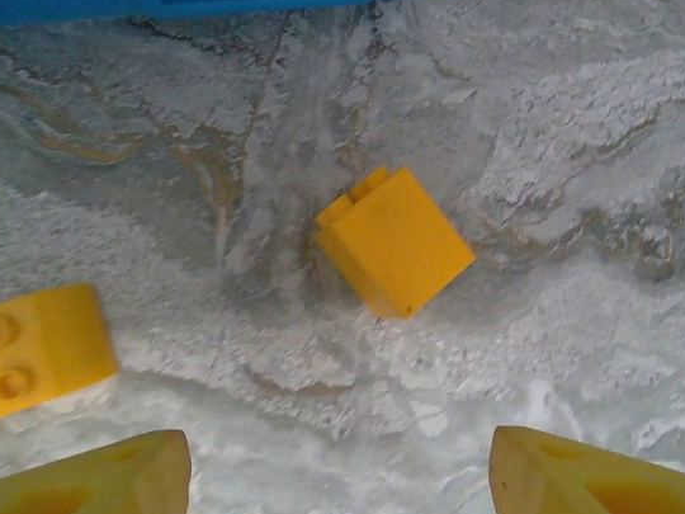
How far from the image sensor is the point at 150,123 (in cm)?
17.3

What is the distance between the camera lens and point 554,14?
21.6 cm

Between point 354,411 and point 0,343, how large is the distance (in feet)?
0.377

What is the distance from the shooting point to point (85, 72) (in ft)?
0.556

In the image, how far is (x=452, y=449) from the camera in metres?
0.188

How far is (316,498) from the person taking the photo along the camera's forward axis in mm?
175

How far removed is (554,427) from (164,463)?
16.9 centimetres

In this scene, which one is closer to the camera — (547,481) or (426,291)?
(547,481)

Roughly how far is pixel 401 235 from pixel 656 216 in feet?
0.441

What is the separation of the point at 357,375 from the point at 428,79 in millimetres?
119

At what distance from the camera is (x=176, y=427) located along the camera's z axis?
16.6 centimetres

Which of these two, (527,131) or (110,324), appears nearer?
(110,324)

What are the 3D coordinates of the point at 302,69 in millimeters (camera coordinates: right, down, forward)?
(-15, -70, 188)

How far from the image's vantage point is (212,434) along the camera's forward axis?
0.169m

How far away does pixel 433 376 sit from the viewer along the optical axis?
7.43 inches

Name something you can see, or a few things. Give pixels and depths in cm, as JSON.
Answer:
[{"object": "table", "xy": [579, 155], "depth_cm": 21.3}, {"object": "small yellow brick", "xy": [395, 243], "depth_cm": 15.6}]

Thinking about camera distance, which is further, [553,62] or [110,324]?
[553,62]

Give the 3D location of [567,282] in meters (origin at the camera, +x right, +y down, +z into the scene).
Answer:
(0.092, 0.010, 0.206)
